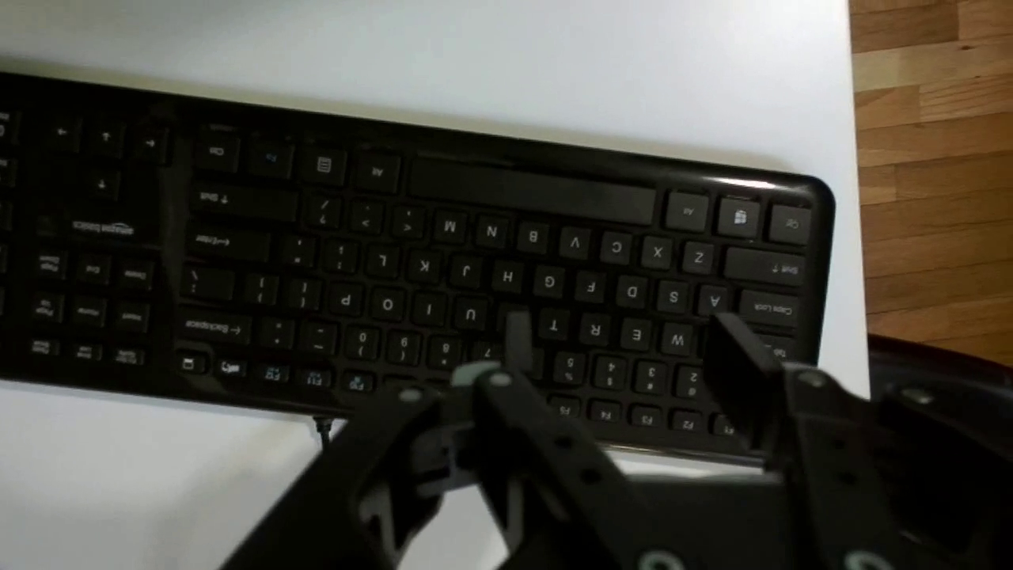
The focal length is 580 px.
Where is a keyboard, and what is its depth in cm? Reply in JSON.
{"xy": [269, 258], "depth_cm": 26.1}
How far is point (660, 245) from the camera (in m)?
0.26
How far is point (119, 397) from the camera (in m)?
0.28
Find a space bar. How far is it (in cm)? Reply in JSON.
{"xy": [445, 180], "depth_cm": 25.9}
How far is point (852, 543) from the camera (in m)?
0.07
